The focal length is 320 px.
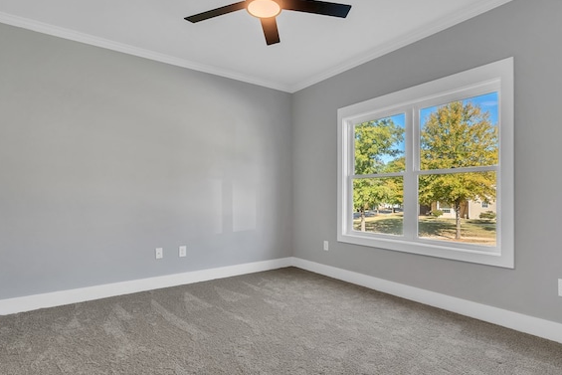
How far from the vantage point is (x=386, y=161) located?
358 cm

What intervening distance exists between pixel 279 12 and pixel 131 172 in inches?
90.3

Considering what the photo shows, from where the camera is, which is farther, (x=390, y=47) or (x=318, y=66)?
(x=318, y=66)

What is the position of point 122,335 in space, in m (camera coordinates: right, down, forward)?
(-1.16, 1.09, 2.43)

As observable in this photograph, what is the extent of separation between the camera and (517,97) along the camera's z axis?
2411mm

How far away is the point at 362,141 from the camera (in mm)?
3905

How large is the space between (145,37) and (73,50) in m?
0.69

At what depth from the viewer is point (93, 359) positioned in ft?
6.85

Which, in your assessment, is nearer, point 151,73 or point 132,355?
point 132,355

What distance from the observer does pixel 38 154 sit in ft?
10.0

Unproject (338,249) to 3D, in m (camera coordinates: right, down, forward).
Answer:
(0.72, 0.77, 3.98)

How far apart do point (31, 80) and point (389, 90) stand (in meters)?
3.42

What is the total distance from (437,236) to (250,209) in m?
2.32

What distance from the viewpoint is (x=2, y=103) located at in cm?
292

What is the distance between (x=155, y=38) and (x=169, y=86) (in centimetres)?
57

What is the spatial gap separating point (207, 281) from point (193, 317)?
45.1 inches

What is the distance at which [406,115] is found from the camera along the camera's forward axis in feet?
10.9

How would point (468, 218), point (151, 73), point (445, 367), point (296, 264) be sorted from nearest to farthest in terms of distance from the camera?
point (445, 367) → point (468, 218) → point (151, 73) → point (296, 264)

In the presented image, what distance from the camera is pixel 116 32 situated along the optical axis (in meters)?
3.18

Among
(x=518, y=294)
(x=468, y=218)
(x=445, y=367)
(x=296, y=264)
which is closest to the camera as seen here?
(x=445, y=367)

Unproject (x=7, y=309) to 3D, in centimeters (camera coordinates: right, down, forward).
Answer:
(-235, 105, 289)

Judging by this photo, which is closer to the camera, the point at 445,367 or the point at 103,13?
the point at 445,367

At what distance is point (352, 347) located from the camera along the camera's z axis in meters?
2.19
